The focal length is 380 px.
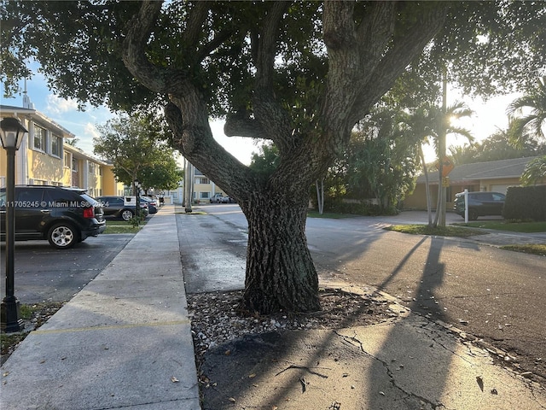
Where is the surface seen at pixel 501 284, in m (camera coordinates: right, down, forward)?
(4.07, 1.42, 6.77)

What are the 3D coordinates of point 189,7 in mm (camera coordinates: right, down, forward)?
(-1429, -3394, 6523)

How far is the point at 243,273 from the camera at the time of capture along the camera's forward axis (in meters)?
7.74

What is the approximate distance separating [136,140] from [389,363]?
3059 cm

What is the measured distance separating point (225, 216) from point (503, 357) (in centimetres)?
2660

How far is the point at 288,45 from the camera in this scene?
678 centimetres

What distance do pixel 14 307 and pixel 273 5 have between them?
5.09 metres

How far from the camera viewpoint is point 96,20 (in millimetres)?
6062

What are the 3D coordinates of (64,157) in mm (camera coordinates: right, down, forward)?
(-14328, -3252, 26078)

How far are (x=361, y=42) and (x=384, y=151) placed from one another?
2581 centimetres

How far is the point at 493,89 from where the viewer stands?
759 centimetres

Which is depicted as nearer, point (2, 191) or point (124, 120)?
point (2, 191)

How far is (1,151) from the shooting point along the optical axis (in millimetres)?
18266

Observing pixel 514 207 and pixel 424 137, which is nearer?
pixel 424 137

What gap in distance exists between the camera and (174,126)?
212 inches

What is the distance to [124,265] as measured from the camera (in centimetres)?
847

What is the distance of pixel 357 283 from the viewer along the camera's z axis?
7020 mm

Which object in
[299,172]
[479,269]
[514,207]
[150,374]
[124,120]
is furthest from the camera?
[124,120]

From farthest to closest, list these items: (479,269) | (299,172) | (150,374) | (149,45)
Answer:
(479,269) > (149,45) > (299,172) > (150,374)

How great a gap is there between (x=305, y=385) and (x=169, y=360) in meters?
1.32

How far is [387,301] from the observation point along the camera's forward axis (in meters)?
5.66

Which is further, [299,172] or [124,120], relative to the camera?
[124,120]

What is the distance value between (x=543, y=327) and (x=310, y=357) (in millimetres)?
2993
